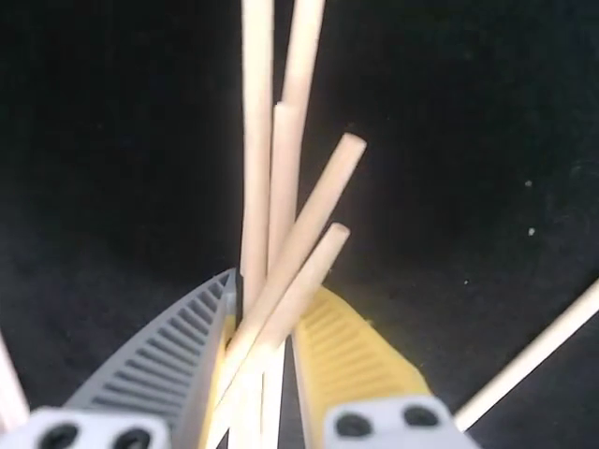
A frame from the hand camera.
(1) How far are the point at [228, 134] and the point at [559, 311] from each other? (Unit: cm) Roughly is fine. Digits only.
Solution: 11
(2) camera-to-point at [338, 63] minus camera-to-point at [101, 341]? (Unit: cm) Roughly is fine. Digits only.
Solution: -3
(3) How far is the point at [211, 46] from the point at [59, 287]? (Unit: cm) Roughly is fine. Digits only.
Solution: 8
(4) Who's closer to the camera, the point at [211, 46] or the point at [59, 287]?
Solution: point at [211, 46]
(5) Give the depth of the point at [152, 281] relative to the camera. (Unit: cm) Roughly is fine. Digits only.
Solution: 12
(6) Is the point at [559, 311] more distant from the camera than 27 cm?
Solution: No
